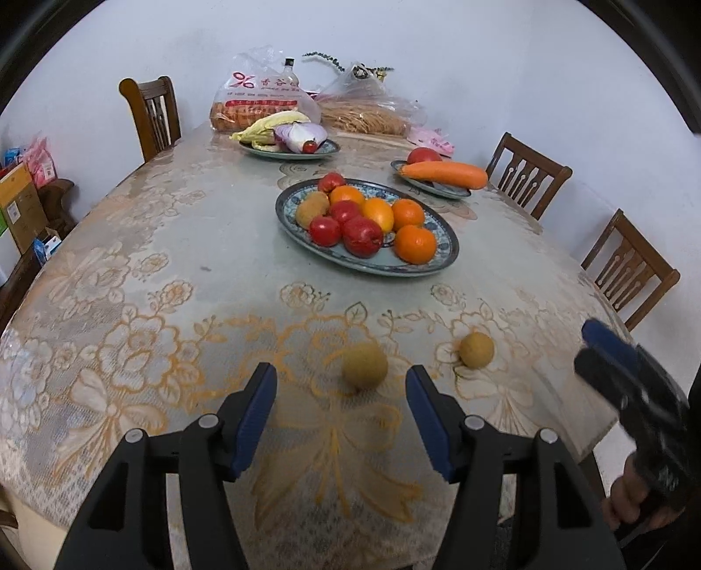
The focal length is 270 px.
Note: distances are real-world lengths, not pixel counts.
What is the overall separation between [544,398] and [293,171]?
1.278 feet

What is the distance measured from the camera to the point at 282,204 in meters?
0.229

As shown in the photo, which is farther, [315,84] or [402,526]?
[315,84]

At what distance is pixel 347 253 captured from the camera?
208 mm

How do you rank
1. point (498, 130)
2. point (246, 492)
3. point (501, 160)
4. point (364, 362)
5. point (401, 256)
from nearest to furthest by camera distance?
point (246, 492), point (364, 362), point (401, 256), point (501, 160), point (498, 130)

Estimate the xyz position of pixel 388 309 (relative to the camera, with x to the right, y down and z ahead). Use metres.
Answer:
(0.034, 0.007, 0.184)

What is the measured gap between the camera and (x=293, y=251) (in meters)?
0.211

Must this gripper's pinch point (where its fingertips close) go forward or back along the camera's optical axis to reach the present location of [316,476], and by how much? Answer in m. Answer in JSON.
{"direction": "back", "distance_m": 0.029}

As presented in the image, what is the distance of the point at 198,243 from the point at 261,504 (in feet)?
0.637

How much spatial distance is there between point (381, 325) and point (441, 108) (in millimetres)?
1432

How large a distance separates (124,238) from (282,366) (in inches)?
7.91

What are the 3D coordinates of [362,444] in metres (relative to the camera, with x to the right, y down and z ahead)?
(0.012, 0.070, 0.116)

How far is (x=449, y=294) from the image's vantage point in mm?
209

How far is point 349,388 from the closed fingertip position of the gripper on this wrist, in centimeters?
1.5

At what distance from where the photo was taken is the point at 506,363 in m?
0.166

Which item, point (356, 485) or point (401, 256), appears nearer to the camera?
point (356, 485)

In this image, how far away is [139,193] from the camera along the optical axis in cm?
25.3

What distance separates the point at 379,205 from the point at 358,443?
18.9 cm

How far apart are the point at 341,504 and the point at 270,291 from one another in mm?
135

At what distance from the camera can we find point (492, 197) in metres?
0.484

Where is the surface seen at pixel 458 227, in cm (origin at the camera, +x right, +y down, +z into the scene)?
(15.4, -9.4, 31.4)

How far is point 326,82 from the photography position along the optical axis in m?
0.902

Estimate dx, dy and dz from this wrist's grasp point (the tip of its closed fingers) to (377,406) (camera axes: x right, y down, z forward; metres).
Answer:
(0.020, 0.021, 0.001)

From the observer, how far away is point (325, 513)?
0.292 ft

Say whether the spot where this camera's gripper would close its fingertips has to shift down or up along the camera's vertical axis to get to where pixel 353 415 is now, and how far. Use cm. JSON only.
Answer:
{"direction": "down", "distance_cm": 2.3}

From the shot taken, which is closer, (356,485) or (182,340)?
(356,485)

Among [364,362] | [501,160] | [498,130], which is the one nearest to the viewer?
[364,362]
